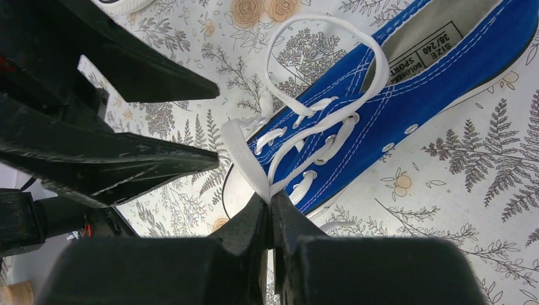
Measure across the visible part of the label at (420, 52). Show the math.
Real size ≈ 1.2 cm
Edges: (415, 45), (429, 65)
Size in pixels = √((429 - 415)² + (65 - 45)²) = 24 px
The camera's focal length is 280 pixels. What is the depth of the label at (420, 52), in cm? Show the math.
Distance from the camera = focal length · real size / size in pixels = 280 · 1.2 / 24 = 14.0 cm
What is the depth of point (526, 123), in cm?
16.5
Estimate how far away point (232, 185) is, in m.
0.289
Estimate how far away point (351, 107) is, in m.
0.148
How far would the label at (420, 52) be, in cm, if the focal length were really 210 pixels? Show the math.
Distance from the camera = focal length · real size / size in pixels = 210 · 1.2 / 24 = 10.5 cm
